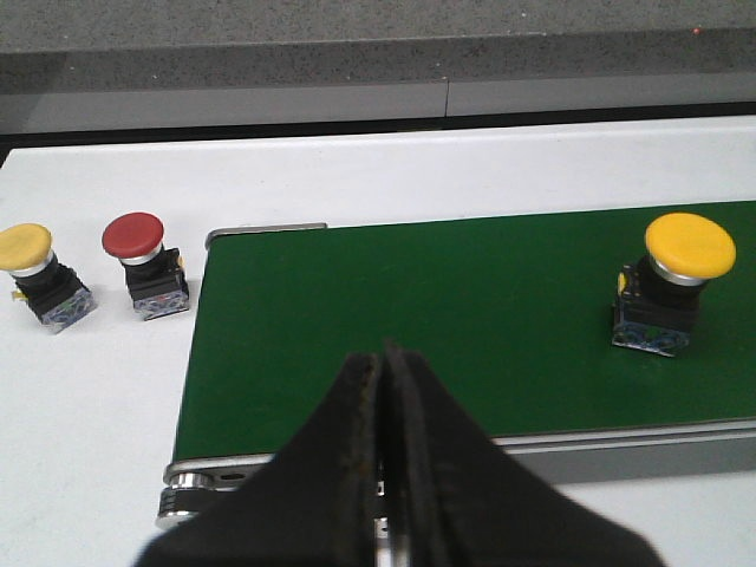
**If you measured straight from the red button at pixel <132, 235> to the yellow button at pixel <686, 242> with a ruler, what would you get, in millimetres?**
approx. 322mm

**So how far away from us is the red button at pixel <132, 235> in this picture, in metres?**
approx. 0.374m

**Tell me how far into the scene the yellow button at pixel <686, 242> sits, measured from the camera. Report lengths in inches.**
approx. 11.3in

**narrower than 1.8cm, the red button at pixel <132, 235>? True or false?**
false

